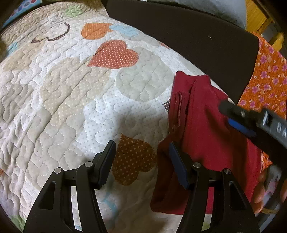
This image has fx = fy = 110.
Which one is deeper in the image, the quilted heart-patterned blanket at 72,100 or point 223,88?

Farther: point 223,88

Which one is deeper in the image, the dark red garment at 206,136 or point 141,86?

Farther: point 141,86

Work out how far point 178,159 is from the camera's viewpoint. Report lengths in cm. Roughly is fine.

8 centimeters from the camera.

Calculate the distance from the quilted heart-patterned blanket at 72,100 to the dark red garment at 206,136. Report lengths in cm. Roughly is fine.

roughly 18 centimeters

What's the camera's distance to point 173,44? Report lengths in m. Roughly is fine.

Close to 0.28 meters.

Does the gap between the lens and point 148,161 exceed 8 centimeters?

yep

